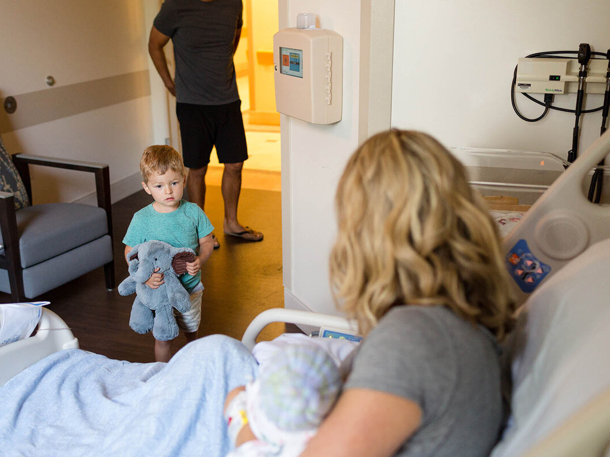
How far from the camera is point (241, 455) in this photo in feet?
3.86

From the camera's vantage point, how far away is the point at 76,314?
310 cm

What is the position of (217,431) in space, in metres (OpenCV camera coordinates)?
(-0.20, 0.46, 1.38)

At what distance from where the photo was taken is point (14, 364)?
1.68 meters

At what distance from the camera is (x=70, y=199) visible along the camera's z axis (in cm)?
443

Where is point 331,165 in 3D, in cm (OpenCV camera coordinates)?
(11, -27, 257)

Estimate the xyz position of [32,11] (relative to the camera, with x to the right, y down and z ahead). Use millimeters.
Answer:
(-1778, -1417, 3920)

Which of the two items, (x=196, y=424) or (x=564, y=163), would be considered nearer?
(x=196, y=424)

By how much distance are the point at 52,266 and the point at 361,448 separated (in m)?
2.49

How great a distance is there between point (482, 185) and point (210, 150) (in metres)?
2.32

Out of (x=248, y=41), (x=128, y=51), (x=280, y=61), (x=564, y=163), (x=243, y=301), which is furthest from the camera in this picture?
(x=248, y=41)

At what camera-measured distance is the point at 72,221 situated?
10.3ft

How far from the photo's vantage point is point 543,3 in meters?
2.20

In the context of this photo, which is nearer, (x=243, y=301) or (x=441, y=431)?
(x=441, y=431)

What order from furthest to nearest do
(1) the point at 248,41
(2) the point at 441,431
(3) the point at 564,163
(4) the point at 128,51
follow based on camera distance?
(1) the point at 248,41, (4) the point at 128,51, (3) the point at 564,163, (2) the point at 441,431

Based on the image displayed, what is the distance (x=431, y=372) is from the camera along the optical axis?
902 millimetres

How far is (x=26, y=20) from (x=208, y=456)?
350 cm

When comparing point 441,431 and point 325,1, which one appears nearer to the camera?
point 441,431

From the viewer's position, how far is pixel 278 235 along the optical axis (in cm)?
426

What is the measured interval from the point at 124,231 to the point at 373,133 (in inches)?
100

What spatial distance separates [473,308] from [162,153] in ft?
4.76

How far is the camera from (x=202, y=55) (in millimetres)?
3900

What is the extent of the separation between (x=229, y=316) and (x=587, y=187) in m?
1.76
